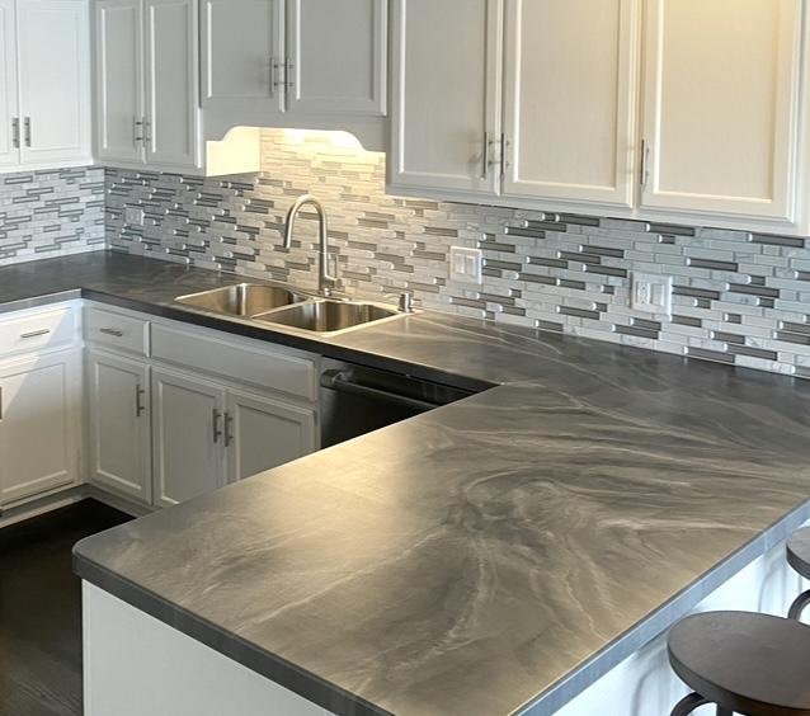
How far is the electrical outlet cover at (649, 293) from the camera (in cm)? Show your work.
Opposite edges: (651, 273), (651, 313)
Physical span ≈ 11.9 cm
Span in the image = 313 - 273 = 40 px
Focal length ≈ 1120 px
Depth = focal length * physical span / span in the image = 1120 * 11.9 / 40 = 333.2 cm
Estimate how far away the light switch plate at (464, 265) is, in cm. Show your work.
Opposite edges: (465, 247), (465, 282)
Physical span ≈ 11.9 cm
Span in the image = 282 - 247 = 35 px
Depth = focal length * physical span / span in the image = 1120 * 11.9 / 35 = 380.8 cm
